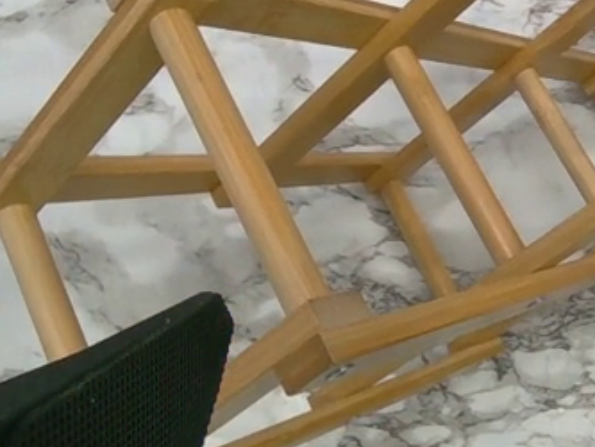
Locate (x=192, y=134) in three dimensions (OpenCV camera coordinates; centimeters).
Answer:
(-5.8, -5.2, 48.0)

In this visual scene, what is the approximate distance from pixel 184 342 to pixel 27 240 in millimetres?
164

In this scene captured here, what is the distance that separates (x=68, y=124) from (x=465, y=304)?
5.42 inches

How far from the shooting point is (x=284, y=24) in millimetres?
275

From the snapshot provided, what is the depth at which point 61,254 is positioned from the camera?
1.517ft

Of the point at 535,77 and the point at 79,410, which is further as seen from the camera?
the point at 535,77

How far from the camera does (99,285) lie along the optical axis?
0.46 metres

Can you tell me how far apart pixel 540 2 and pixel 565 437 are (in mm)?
278

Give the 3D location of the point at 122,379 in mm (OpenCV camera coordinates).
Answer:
(-23, 21, 113)

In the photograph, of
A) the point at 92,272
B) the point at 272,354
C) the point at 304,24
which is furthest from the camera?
the point at 92,272

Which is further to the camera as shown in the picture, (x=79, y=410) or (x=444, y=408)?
(x=444, y=408)

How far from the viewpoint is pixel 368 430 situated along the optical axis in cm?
41.6

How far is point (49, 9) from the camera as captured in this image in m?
0.51

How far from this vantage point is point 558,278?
0.897 feet

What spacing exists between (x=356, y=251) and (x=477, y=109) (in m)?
0.11

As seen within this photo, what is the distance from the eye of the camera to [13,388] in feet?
0.35

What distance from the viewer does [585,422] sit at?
404 millimetres

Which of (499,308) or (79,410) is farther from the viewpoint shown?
(499,308)

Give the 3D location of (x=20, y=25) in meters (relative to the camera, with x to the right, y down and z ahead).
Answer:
(-0.160, -0.119, 0.512)

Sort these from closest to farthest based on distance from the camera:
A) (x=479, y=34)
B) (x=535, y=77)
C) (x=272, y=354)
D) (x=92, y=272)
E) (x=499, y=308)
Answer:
(x=272, y=354), (x=499, y=308), (x=479, y=34), (x=535, y=77), (x=92, y=272)

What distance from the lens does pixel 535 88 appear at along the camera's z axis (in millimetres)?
372

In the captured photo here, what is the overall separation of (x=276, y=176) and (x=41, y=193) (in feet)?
0.38

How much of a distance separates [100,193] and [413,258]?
0.19 meters
